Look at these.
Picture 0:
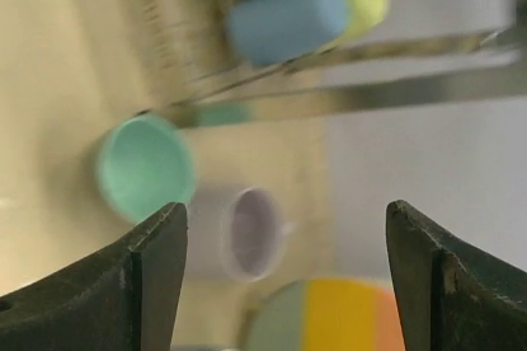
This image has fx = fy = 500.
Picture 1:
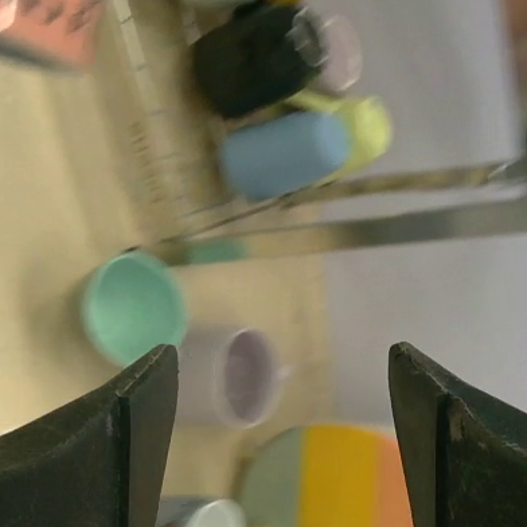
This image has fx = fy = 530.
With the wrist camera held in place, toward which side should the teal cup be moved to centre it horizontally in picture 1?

right

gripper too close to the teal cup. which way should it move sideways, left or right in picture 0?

right

